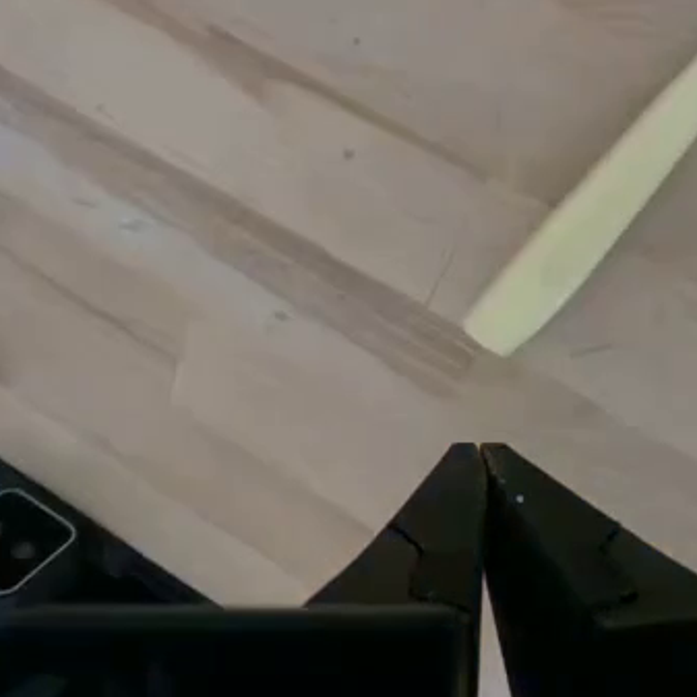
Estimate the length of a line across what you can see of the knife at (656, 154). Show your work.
Actual span ~ 1.5 cm
Edge pixels: (629, 129), (673, 169)
Span in pixels = sqrt((673 - 629)**2 + (169 - 129)**2) = 59 px
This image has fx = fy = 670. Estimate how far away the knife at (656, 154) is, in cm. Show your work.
Distance = focal length * actual span / span in pixels = 670 * 1.5 / 59 = 17.0 cm
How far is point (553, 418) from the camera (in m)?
0.21
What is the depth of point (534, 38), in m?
0.17
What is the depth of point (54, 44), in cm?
22.6
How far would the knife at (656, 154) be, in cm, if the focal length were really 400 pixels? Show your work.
Distance = focal length * actual span / span in pixels = 400 * 1.5 / 59 = 10.2 cm
